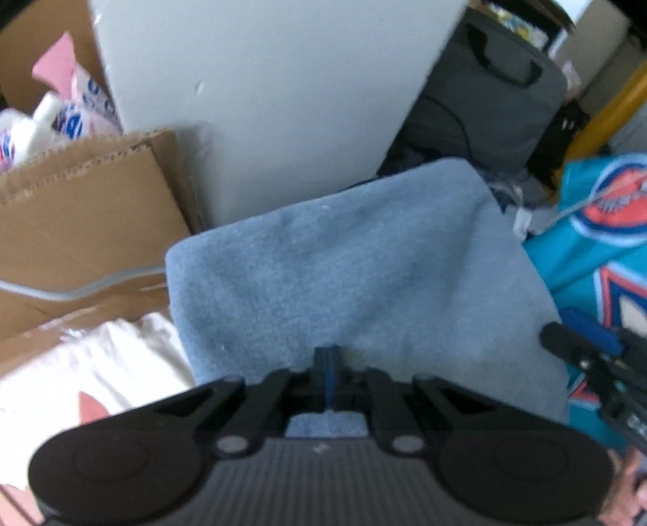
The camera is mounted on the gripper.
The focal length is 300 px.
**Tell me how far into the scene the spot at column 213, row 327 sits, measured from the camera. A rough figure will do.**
The camera is 14 centimeters from the spot at column 213, row 327.

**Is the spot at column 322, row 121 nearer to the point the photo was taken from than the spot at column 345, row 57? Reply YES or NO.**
NO.

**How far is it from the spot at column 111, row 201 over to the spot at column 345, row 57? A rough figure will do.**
Roughly 18 centimeters in a straight line.

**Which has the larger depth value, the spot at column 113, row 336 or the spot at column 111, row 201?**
The spot at column 113, row 336, it's more distant.

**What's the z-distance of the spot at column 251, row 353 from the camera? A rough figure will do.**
Looks like 14 centimeters.

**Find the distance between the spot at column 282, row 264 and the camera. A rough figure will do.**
15 centimeters, roughly.

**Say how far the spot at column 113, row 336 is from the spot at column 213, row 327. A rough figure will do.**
21 centimeters

